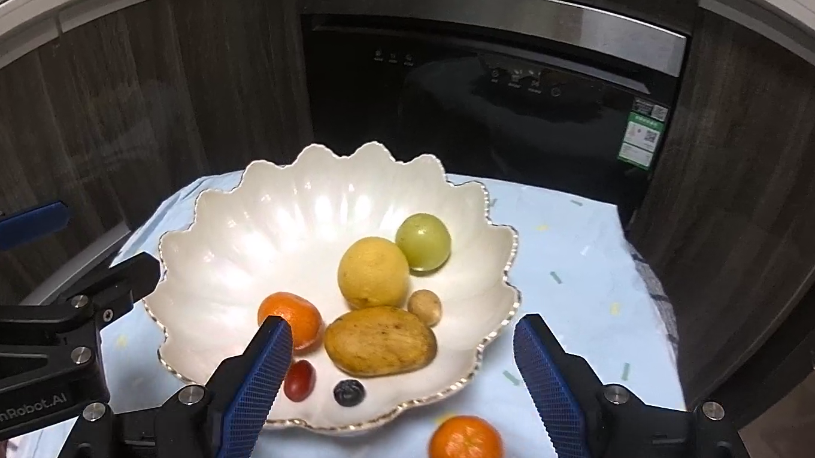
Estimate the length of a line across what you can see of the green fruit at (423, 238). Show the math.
True span ~ 5.0 cm
Edges: (411, 215), (438, 268)
Span in pixels = sqrt((438 - 411)**2 + (268 - 215)**2) = 59 px
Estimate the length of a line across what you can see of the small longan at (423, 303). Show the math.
True span ~ 2.8 cm
Edges: (411, 294), (441, 317)
Span in pixels = sqrt((441 - 411)**2 + (317 - 294)**2) = 38 px
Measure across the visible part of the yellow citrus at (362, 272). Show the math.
True span ~ 5.2 cm
Edges: (337, 273), (409, 271)
Span in pixels = sqrt((409 - 337)**2 + (273 - 271)**2) = 72 px
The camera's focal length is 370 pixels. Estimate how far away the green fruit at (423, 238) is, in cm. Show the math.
Distance = focal length * true span / span in pixels = 370 * 5.0 / 59 = 31.4 cm
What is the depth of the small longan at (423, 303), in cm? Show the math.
Distance = focal length * true span / span in pixels = 370 * 2.8 / 38 = 27.3 cm
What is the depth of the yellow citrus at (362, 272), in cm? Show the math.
Distance = focal length * true span / span in pixels = 370 * 5.2 / 72 = 26.7 cm
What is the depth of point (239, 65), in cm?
54.8
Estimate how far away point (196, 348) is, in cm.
22.2
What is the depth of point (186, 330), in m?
0.228
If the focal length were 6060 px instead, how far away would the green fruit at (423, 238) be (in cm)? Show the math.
Distance = focal length * true span / span in pixels = 6060 * 5.0 / 59 = 513.6 cm
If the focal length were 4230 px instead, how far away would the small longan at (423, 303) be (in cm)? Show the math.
Distance = focal length * true span / span in pixels = 4230 * 2.8 / 38 = 311.7 cm
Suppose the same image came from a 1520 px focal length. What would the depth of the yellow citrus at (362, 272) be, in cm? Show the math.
Distance = focal length * true span / span in pixels = 1520 * 5.2 / 72 = 109.8 cm
